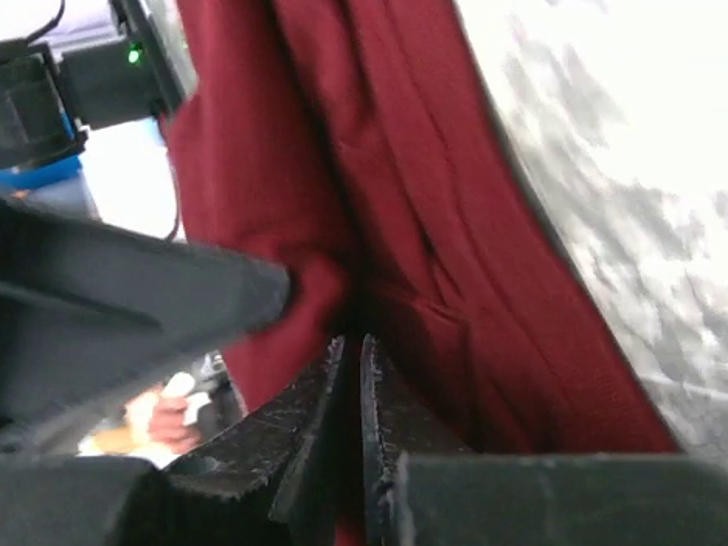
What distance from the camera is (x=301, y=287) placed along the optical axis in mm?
160

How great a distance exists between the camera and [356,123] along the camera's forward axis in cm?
14.8

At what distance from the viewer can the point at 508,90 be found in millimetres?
108

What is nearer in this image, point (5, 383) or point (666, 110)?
point (666, 110)

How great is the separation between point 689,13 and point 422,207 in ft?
0.236

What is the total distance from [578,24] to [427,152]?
0.152ft

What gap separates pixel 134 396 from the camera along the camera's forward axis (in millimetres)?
162

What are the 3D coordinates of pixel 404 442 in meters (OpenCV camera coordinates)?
(0.006, 0.024, 0.085)

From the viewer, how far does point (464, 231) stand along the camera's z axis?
0.127 meters

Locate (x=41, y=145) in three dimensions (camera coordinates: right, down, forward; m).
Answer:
(-0.231, -0.092, 0.439)

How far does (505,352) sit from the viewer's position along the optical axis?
5.06 inches

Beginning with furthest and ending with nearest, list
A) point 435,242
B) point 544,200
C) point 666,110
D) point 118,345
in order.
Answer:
point 118,345 > point 435,242 > point 544,200 > point 666,110

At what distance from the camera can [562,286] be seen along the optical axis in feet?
0.356

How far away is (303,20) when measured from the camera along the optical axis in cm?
15.0

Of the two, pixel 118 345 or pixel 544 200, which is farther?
pixel 118 345

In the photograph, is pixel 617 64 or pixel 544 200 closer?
pixel 617 64

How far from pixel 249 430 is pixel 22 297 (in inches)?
3.87

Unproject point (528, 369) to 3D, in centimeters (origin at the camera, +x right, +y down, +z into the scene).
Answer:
(3.4, 2.0, 12.4)

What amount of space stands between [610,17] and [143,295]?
127mm

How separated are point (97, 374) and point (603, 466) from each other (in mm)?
150

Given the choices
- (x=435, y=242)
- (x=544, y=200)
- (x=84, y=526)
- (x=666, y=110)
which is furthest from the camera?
(x=435, y=242)

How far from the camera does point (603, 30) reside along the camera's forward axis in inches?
3.34

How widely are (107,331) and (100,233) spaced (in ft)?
0.085
